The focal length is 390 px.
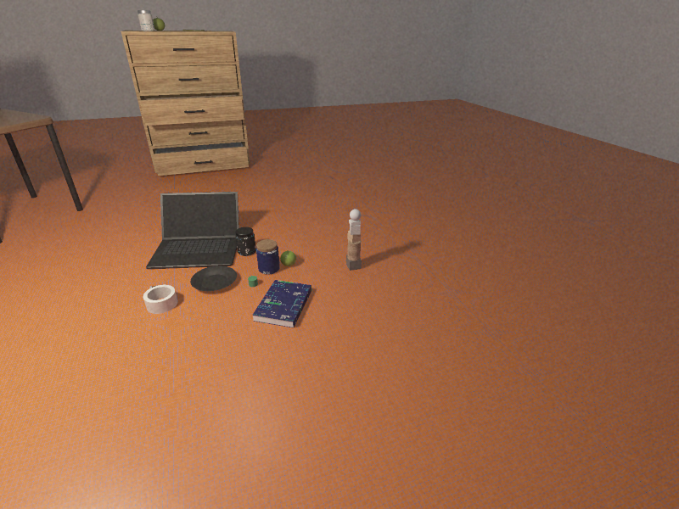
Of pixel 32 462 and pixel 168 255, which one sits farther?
pixel 168 255

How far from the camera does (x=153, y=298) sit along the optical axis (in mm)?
1359

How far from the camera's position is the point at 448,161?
2769 millimetres

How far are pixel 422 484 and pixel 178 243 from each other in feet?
4.427

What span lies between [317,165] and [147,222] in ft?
3.893

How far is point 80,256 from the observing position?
1.615 metres

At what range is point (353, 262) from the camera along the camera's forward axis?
1536 mm

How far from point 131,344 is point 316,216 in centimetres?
104.9

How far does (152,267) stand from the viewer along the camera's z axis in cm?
153.5

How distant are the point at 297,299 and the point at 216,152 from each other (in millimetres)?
1496

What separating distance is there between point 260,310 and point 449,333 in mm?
621

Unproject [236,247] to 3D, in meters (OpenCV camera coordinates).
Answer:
(-0.446, -0.031, 1.676)

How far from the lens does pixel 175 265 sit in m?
1.547

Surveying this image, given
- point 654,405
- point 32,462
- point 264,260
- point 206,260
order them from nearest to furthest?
1. point 32,462
2. point 654,405
3. point 264,260
4. point 206,260

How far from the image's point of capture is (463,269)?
1571mm

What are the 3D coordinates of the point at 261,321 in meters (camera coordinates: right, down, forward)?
(-0.257, 0.223, 1.281)

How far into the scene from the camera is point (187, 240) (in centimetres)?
171.9

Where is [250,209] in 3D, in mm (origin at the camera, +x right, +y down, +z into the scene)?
(-466, -239, 2038)

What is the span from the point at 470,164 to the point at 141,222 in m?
2.121

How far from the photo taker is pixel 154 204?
207.7cm

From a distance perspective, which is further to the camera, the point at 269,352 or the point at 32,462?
the point at 269,352

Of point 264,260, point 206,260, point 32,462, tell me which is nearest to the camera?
point 32,462
